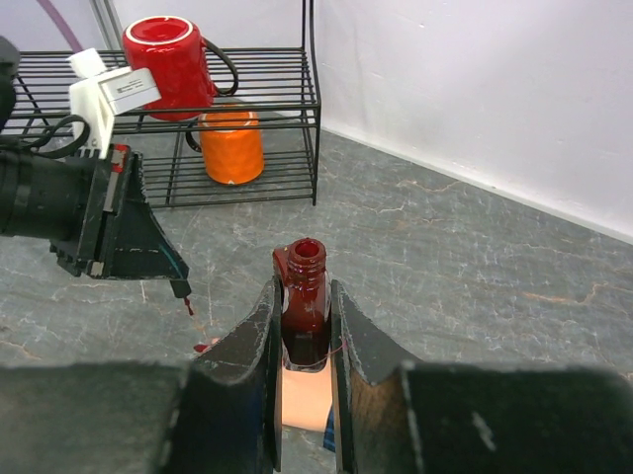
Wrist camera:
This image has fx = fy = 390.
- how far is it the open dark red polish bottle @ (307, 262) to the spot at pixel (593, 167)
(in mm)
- 588 millimetres
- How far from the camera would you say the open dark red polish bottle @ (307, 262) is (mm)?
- 120 millimetres
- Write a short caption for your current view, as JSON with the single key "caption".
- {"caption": "A gripper holds a small dark red bottle above a grey surface, with mugs on a black wire rack behind."}
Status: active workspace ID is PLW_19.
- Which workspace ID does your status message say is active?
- The active workspace ID is PLW_19.
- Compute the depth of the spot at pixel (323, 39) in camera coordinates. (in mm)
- 598 millimetres
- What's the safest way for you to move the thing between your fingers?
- Keep it upright, grip gently
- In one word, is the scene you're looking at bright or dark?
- Bright
